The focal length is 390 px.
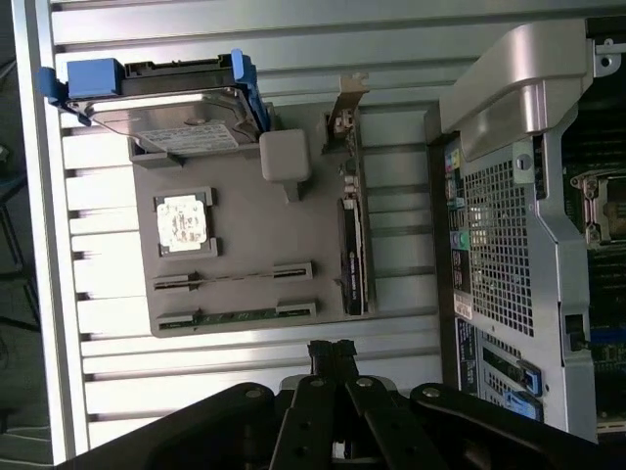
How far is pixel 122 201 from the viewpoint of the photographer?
369 mm

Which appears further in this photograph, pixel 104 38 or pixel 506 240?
pixel 104 38

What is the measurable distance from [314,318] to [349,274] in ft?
0.303

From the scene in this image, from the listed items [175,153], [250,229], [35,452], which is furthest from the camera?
[35,452]

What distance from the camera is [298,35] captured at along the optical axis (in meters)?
0.371

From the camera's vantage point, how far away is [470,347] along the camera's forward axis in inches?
14.06

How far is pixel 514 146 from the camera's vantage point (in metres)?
0.219

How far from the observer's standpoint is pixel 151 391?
375mm

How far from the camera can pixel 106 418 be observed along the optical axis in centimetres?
37.8

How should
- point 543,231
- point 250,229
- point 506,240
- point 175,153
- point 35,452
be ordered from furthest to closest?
point 35,452
point 250,229
point 175,153
point 506,240
point 543,231

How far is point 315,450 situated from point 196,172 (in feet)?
1.059

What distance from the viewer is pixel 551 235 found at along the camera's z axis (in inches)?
8.23

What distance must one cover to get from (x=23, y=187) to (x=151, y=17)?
3.675 ft

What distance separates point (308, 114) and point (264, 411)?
1.018 feet

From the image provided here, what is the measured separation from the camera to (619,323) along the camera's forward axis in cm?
35.7

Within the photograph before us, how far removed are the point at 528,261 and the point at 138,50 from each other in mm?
385

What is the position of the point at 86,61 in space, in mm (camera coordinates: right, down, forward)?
(-124, -98, 209)

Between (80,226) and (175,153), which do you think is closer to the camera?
(175,153)

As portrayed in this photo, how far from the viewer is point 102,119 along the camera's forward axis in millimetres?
235

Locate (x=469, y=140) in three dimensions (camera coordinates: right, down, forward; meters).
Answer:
(0.123, -0.078, 0.299)

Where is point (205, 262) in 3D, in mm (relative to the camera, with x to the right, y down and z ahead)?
(-99, 22, 361)

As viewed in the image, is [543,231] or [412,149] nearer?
[543,231]

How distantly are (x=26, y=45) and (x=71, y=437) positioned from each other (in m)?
0.383
